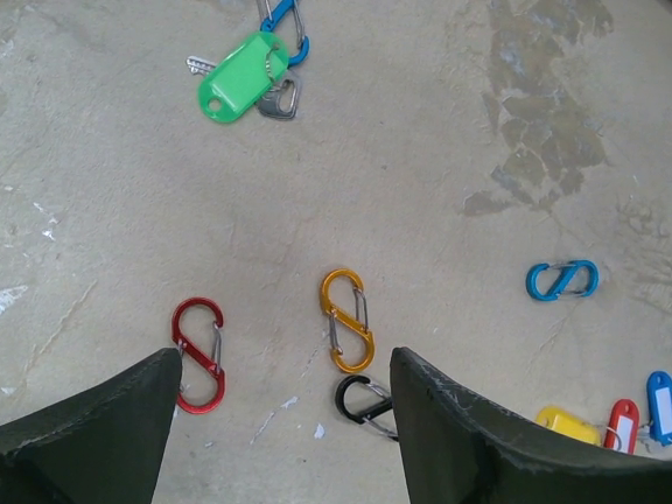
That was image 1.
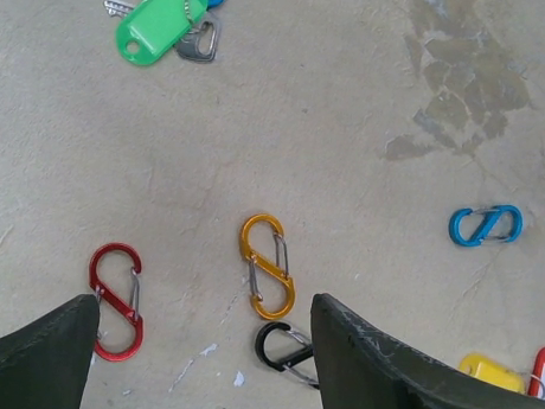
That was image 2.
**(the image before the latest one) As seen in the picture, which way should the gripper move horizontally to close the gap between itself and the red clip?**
left

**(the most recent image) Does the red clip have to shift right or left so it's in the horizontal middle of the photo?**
right

